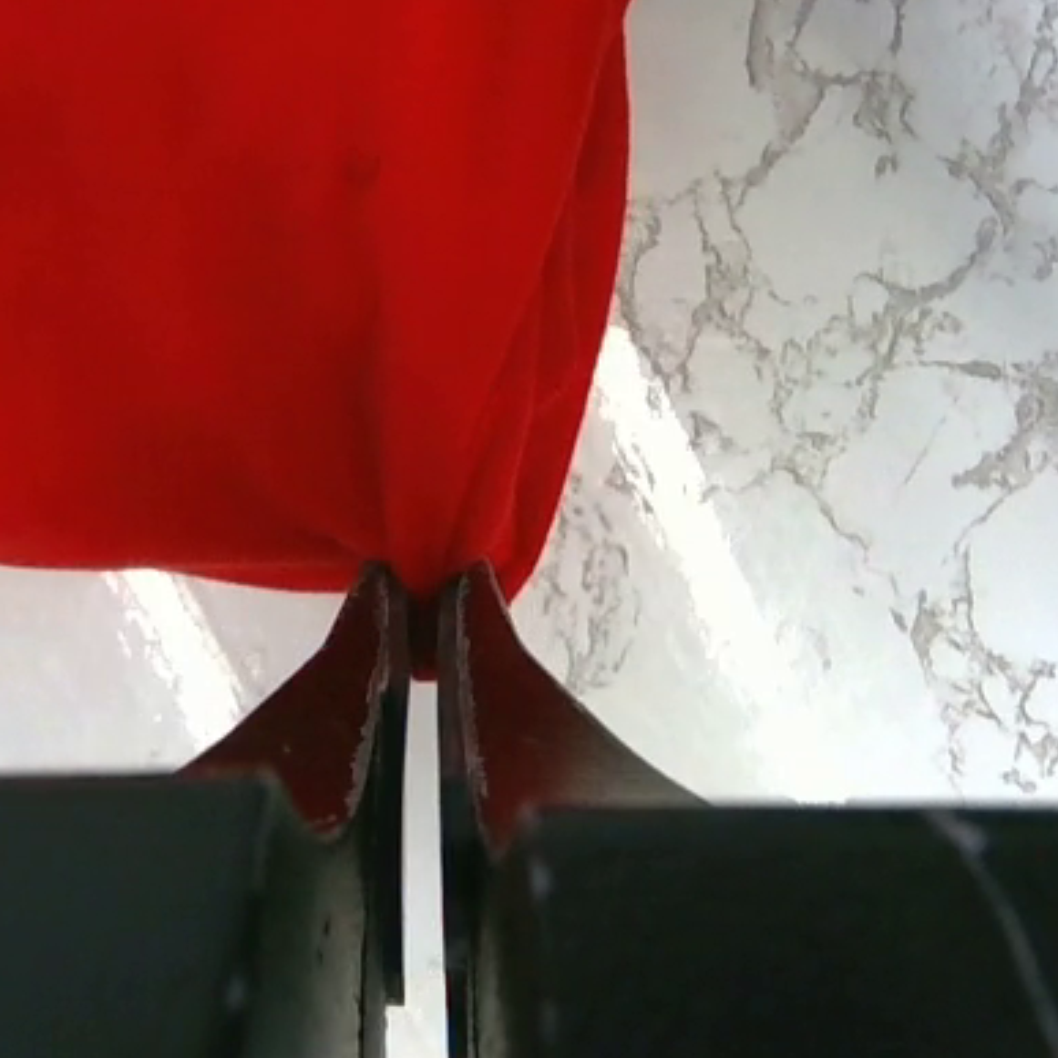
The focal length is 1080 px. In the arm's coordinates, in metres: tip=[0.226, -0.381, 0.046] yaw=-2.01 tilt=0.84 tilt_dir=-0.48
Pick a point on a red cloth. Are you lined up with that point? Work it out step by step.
Red cloth: at (69, 179)
Going straight down, the gripper lands at: (421, 557)
Gap right in the picture ≈ -0.054 m
Gap up in the picture ≈ 0.062 m
Picture right, in the arm's axes = (cos(yaw), sin(yaw)) = (cos(-2.01), sin(-2.01)) = (-0.425, -0.905)
Picture up, in the arm's axes = (-sin(yaw), cos(yaw)) = (0.905, -0.425)
Move = gap right × picture right + gap up × picture up = -0.054 × (-0.425, -0.905) + 0.062 × (0.905, -0.425) = (0.079, 0.023) m
Target = tip + move = (0.226, -0.381) + (0.079, 0.023) = (0.305, -0.358) m
Length of the move = √(0.079² + 0.023²) = 0.082 m
Lined up (within 0.02 m)? 0.082 ≥ 0.02, so no
